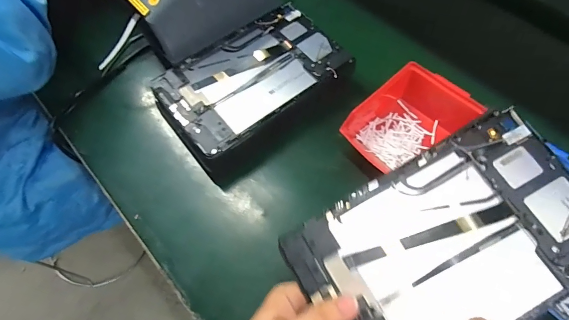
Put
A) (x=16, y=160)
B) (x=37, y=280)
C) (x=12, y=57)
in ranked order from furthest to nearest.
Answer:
(x=37, y=280) → (x=16, y=160) → (x=12, y=57)

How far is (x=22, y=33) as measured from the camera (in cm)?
38.3

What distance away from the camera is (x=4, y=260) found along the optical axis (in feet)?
3.695

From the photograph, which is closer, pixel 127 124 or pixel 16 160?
pixel 127 124

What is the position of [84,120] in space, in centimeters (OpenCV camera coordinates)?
(-29.4, -5.7, 48.2)

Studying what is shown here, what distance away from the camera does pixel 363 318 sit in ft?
0.827

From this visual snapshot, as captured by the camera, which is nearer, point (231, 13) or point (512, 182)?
point (512, 182)

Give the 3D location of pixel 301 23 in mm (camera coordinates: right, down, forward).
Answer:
(24, -195, 481)

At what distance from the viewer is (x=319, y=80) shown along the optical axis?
0.432 meters

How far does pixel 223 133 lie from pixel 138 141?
15.7cm

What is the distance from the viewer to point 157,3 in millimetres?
397

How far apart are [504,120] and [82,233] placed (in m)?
0.830

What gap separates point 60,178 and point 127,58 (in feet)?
0.934

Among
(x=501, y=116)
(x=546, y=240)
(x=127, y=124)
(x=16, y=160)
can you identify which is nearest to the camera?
(x=546, y=240)

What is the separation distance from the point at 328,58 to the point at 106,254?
1.159 m

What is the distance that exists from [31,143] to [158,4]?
40.0 cm

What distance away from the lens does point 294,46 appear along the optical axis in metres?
0.459

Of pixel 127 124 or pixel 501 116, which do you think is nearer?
pixel 501 116

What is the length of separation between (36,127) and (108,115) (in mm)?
230

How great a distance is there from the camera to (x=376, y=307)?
0.255 metres

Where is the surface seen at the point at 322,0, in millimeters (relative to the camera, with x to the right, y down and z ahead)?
(71, -294, 622)

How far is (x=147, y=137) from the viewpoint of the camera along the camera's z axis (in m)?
0.479

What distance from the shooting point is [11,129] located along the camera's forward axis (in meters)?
0.563
